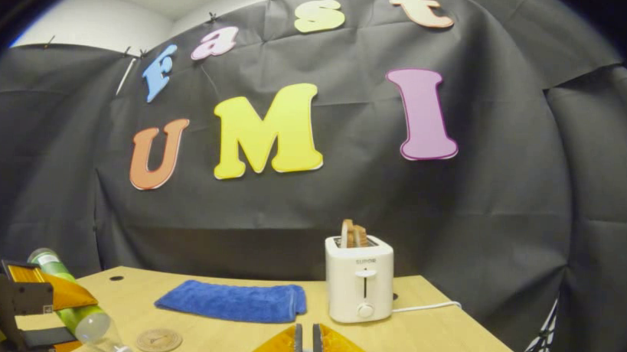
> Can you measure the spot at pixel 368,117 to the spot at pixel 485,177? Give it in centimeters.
~35.8cm
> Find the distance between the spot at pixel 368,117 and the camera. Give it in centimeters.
~63.5cm
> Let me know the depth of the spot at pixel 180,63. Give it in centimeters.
~93.3cm
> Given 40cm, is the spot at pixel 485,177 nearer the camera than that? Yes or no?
no
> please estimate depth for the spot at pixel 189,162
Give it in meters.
~0.756m
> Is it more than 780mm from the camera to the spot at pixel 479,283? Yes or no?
no
